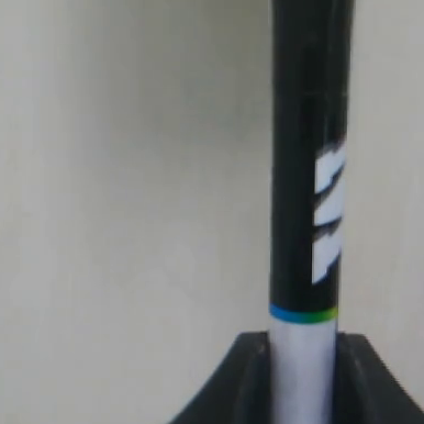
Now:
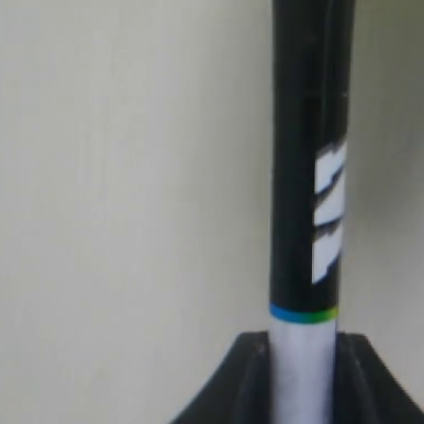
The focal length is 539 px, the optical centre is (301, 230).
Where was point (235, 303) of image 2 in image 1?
[145, 126]
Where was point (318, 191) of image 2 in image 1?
moved
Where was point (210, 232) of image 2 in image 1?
[109, 50]
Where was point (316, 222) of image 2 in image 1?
moved
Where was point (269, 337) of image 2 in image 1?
on the gripper
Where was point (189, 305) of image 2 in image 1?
[95, 137]
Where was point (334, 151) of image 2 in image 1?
moved
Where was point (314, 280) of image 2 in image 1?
moved
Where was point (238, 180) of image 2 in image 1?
out of view
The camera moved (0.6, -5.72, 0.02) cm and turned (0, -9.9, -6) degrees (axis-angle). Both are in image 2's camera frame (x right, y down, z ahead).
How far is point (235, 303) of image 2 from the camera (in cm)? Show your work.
In image 1: (145, 126)
Lens distortion: small
Corrected for the turn = (145, 126) rotated by (0, 9.9, 6) degrees = (253, 119)
Shift in y = 119 - 303 = -184 px
Pixels from centre = 119 - 230 = -111 px
Depth = (focal length · move down - pixels from centre · move ahead) / shift = (539 · (-5.72) - (-111) · 0.02) / (-184) = (-3083.08 - (-2.22)) / (-184) = -3080.86 / (-184) = 16.7 cm
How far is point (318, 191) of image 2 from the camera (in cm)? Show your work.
In image 1: it moved, so can't triangulate
Depth ≈ 9.2 cm
